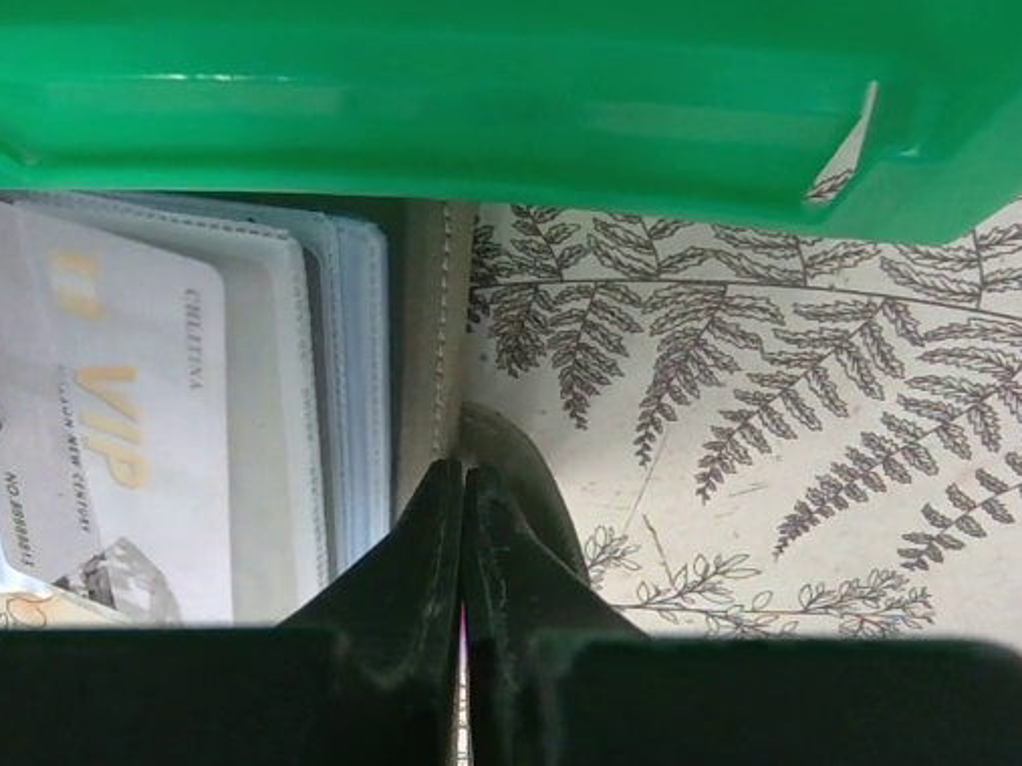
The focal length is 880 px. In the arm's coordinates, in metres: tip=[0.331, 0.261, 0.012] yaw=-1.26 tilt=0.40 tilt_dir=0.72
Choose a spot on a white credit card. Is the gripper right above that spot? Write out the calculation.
White credit card: at (85, 311)
Where the gripper would land: (472, 460)
Gap right in the picture: about -0.060 m
Gap up in the picture: about 0.031 m
Picture right, in the arm's axes = (cos(yaw), sin(yaw)) = (cos(-1.26), sin(-1.26)) = (0.306, -0.952)
Picture up, in the arm's axes = (-sin(yaw), cos(yaw)) = (0.952, 0.306)
Move = gap right * picture right + gap up * picture up = -0.060 * (0.306, -0.952) + 0.031 * (0.952, 0.306) = (0.011, 0.067) m
New position = tip + move = (0.331, 0.261) + (0.011, 0.067) = (0.342, 0.328) m
Distance to move = sqrt(0.011^2 + 0.067^2) = 0.068 m
Lined up (within 0.02 m)? 0.068 >= 0.02, so no
